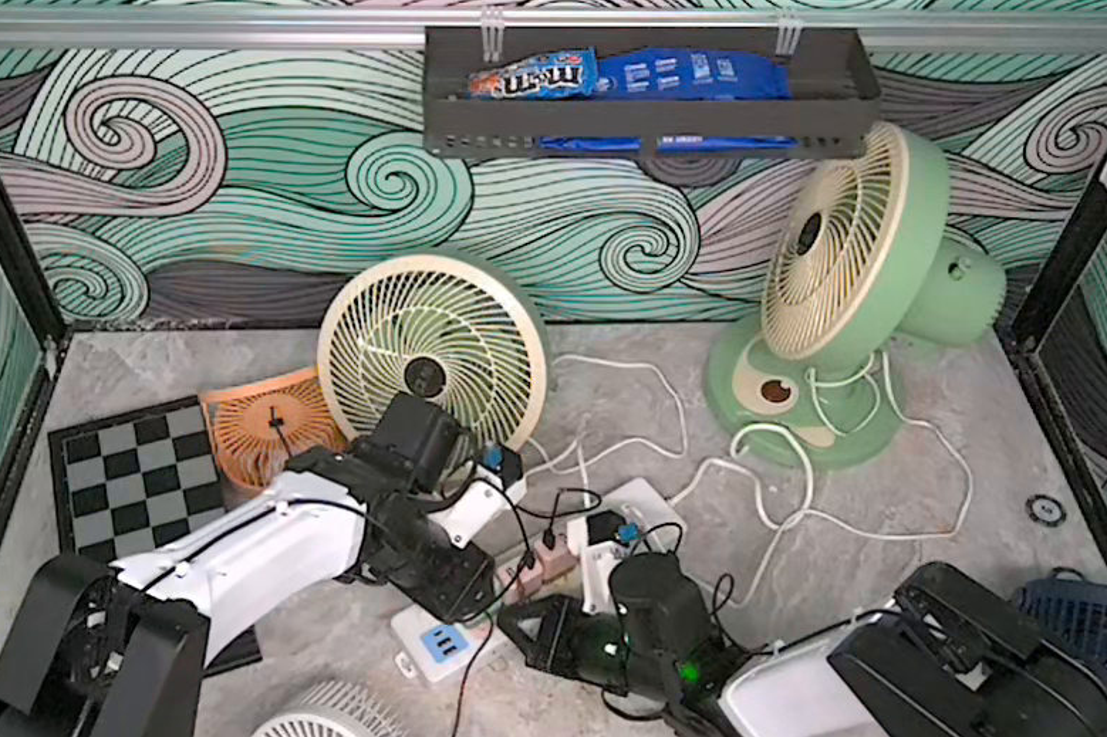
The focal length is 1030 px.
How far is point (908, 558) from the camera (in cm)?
103.2
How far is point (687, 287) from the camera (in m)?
1.237
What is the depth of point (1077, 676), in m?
0.534
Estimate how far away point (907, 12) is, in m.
0.970
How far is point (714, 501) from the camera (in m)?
1.073
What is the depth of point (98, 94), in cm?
104.1
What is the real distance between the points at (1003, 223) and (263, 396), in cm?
84.3
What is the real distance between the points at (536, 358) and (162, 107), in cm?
46.5
